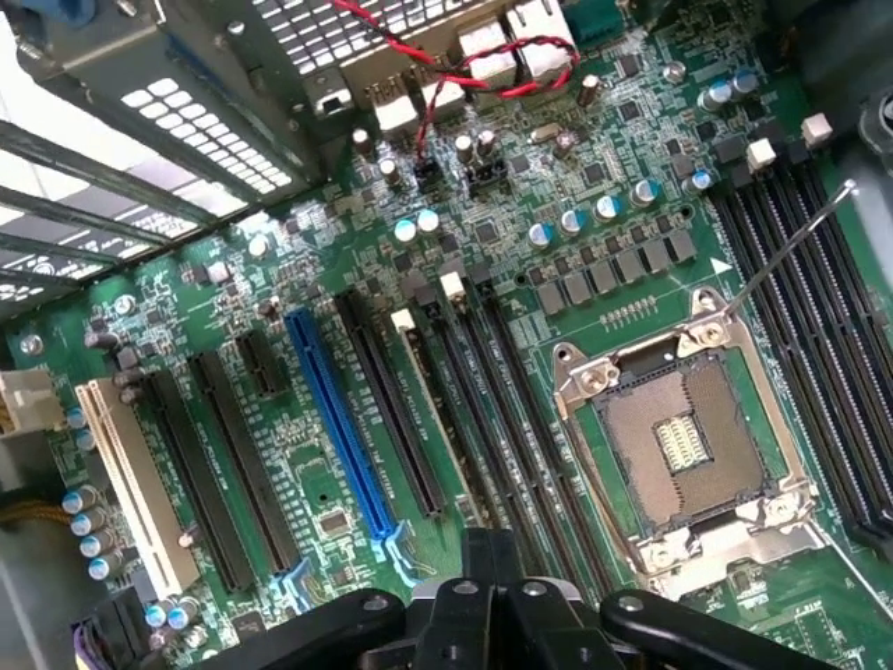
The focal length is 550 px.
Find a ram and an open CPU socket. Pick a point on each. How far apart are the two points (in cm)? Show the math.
Ram: at (443, 406), depth ≈ 20.6 cm
Open CPU socket: at (685, 433), depth ≈ 20.5 cm
Difference across the image ≈ 9.2 cm
Depth difference = 20.6 - 20.5 = 0.1 cm
Straight-line distance = √(difference across the image² + depth difference²) = √(9.2² + 0.1²) = 9.2 cm
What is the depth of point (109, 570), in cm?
20.8
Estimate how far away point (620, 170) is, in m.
0.206
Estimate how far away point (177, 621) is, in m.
0.208
